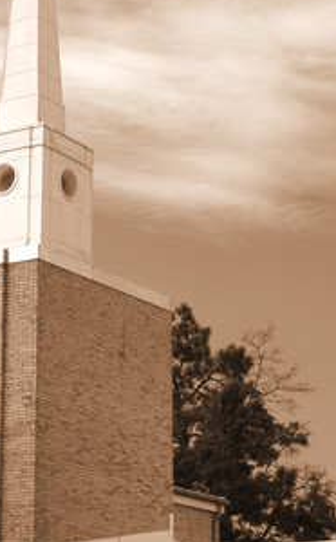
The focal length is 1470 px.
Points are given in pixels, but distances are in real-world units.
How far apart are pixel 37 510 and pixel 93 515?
2.04 m

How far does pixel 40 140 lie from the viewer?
3438 centimetres

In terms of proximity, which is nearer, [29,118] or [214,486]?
[29,118]

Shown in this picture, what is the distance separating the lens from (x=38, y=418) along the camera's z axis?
3160 cm

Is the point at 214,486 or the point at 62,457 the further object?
the point at 214,486

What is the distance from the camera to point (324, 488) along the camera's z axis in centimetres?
5385

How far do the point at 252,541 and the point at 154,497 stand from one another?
61.7 ft

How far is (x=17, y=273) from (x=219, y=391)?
23429 mm

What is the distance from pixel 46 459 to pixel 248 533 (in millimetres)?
23158

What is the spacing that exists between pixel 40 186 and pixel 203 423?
22584mm

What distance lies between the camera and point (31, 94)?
35304mm

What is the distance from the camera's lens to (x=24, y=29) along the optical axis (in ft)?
119

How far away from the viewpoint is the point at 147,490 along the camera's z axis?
34819 mm

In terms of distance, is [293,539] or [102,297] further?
[293,539]

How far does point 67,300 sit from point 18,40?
283 inches

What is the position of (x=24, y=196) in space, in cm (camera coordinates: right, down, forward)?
(-333, -174, 3416)

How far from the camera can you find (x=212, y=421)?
54.4 metres

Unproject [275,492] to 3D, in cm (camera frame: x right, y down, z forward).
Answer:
(391, 805, 5324)

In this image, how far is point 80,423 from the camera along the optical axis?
32865 mm

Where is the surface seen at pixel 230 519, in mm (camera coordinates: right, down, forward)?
(2251, 8975, 52888)

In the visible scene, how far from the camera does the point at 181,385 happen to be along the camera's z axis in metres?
56.7
